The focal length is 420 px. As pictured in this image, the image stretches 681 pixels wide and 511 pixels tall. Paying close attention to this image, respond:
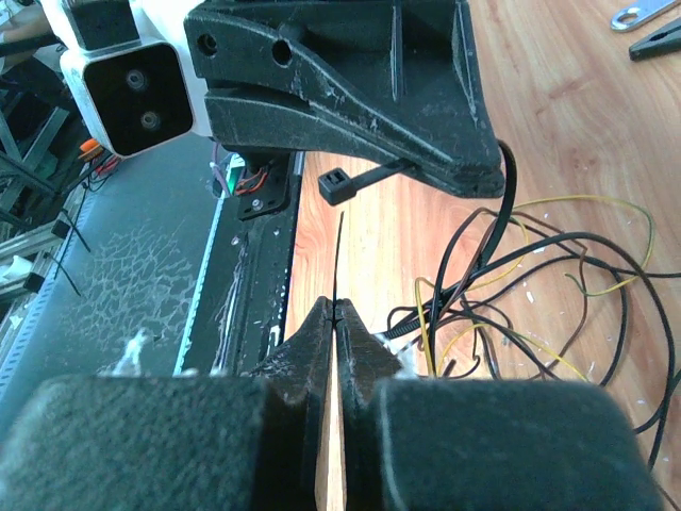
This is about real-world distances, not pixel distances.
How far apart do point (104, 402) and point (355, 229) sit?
0.383m

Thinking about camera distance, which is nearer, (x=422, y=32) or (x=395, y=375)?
(x=395, y=375)

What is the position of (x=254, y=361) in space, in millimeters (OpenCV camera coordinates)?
(-78, 102, 390)

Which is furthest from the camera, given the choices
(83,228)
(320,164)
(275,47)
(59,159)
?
(59,159)

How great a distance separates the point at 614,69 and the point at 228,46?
36.7 centimetres

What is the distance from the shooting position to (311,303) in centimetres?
39.1

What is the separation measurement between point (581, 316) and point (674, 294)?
0.053 m

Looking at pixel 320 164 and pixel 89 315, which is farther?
pixel 89 315

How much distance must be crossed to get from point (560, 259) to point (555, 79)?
0.196 meters

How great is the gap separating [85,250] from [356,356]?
2.372 ft

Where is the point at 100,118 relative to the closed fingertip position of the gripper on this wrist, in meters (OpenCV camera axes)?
(-0.091, -0.074, 0.019)

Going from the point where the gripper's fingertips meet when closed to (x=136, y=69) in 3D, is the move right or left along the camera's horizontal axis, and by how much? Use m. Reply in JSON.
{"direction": "left", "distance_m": 0.075}

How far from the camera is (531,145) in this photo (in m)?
0.364

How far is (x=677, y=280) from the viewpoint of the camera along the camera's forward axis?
0.259 m

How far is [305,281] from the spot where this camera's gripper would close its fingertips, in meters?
0.261

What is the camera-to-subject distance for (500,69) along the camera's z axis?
1.412ft

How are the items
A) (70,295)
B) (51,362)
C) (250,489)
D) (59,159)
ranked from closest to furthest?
(250,489) → (51,362) → (70,295) → (59,159)

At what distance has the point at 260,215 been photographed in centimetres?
49.9

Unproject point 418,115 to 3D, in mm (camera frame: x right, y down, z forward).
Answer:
(23, -38, 115)

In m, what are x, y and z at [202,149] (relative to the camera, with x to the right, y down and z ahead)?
(-0.216, -0.166, 0.662)

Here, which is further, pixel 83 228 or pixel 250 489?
pixel 83 228

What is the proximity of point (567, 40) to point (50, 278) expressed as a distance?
0.808m

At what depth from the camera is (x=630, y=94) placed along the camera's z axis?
1.123 feet

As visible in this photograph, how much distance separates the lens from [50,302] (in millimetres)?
646

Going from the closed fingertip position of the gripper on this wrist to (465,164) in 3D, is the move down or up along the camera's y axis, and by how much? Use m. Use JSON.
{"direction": "up", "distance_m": 0.041}

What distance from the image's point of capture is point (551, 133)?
0.359 meters

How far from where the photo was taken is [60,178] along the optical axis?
3.248m
